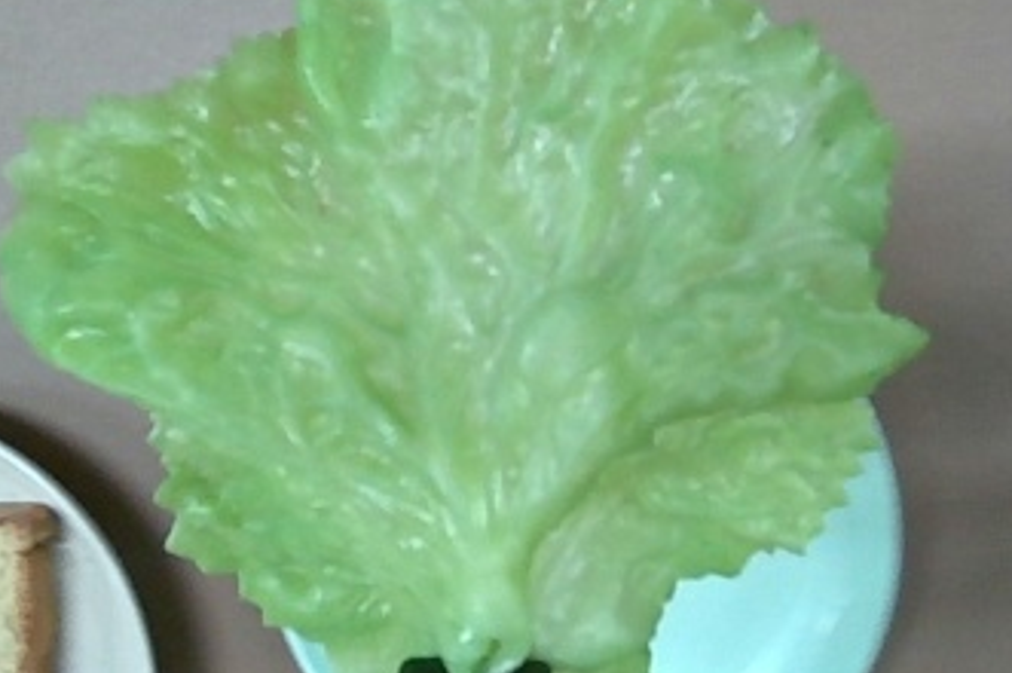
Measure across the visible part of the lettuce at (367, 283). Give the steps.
Actual span ~ 11.4 cm
Edges: (72, 123), (816, 527)
Span in pixels = sqrt((816 - 72)**2 + (527 - 123)**2) = 847 px
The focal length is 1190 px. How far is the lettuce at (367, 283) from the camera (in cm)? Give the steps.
Depth = focal length * actual span / span in pixels = 1190 * 11.4 / 847 = 16.0 cm
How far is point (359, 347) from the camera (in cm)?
14.8
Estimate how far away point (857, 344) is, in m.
0.15
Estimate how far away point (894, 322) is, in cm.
15.8
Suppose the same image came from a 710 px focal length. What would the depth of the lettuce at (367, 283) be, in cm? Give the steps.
Depth = focal length * actual span / span in pixels = 710 * 11.4 / 847 = 9.6 cm
